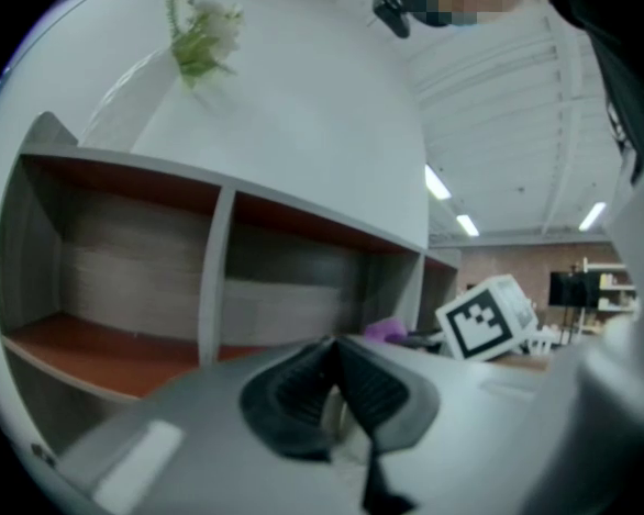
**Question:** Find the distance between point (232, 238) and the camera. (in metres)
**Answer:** Depth: 0.252 metres.

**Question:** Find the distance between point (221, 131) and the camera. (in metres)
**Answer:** Depth: 0.225 metres.

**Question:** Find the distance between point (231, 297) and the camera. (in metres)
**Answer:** Depth: 0.250 metres.

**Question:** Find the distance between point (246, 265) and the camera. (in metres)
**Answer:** Depth: 0.263 metres.

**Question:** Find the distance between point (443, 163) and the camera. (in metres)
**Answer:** Depth: 1.811 metres.

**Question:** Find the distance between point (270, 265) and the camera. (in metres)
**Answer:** Depth: 0.282 metres.

